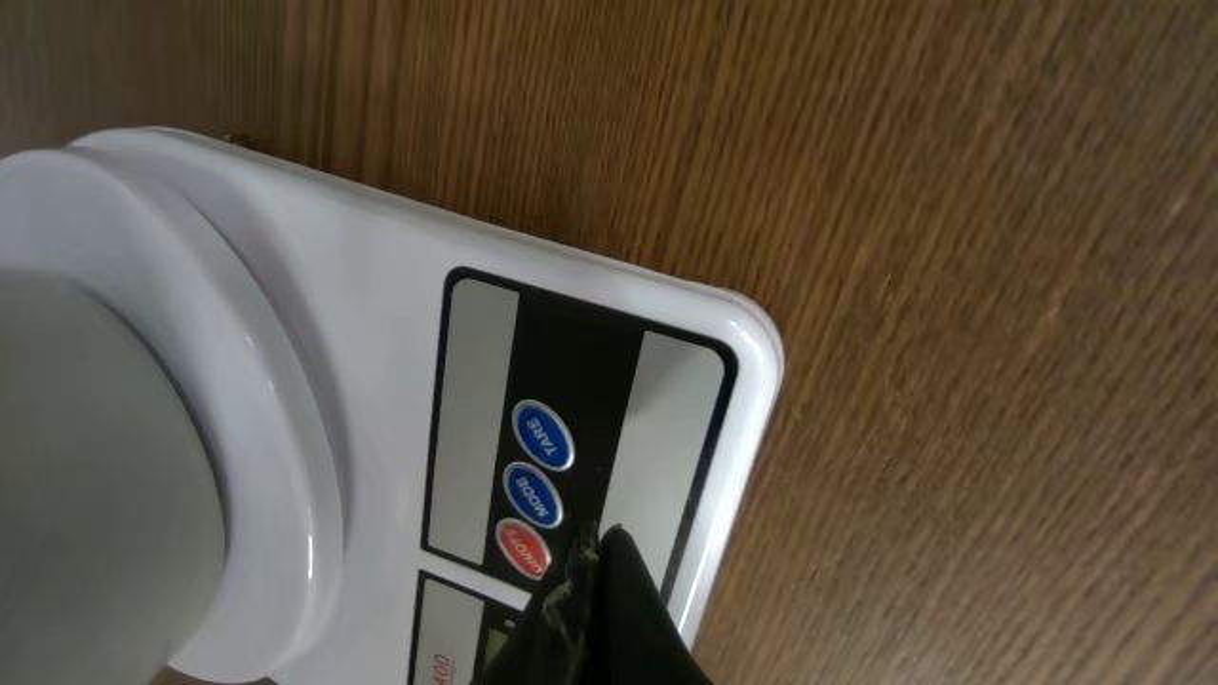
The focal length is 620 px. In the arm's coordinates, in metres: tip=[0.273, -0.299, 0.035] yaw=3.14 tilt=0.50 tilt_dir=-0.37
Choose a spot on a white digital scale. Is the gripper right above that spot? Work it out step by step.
White digital scale: at (467, 391)
Spot straight below the gripper: (663, 492)
Offset right in the image ≈ -0.040 m
Offset up in the image ≈ 0.015 m
Image right, in the arm's axes = (cos(yaw), sin(yaw)) = (cos(3.14), sin(3.14)) = (-1.000, 0.002)
Image up, in the arm's axes = (-sin(yaw), cos(yaw)) = (-0.002, -1.000)
Move = offset right × image right + offset up × image up = -0.040 × (-1.000, 0.002) + 0.015 × (-0.002, -1.000) = (0.040, -0.015) m
Goal = tip + move = (0.273, -0.299) + (0.040, -0.015) = (0.313, -0.314) m
Distance to move = √(0.040² + (-0.015)²) = 0.043 m
Lined up (within 0.02 m)? 0.043 ≥ 0.02, so no
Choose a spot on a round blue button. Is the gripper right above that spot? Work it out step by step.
Round blue button: at (543, 436)
Spot straight below the gripper: (663, 492)
Offset right in the image ≈ -0.024 m
Offset up in the image ≈ 0.008 m
Image right, in the arm's axes = (cos(yaw), sin(yaw)) = (cos(3.14), sin(3.14)) = (-1.000, 0.002)
Image up, in the arm's axes = (-sin(yaw), cos(yaw)) = (-0.002, -1.000)
Move = offset right × image right + offset up × image up = -0.024 × (-1.000, 0.002) + 0.008 × (-0.002, -1.000) = (0.024, -0.008) m
Goal = tip + move = (0.273, -0.299) + (0.024, -0.008) = (0.297, -0.307) m
Distance to move = √(0.024² + (-0.008)²) = 0.025 m
Lined up (within 0.02 m)? 0.025 ≥ 0.02, so no
